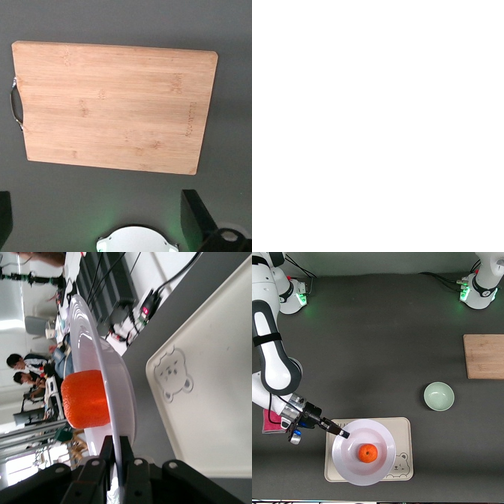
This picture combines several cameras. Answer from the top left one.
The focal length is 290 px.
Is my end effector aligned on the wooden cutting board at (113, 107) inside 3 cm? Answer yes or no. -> Yes
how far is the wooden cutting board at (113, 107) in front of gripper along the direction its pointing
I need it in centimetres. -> 34.3 cm
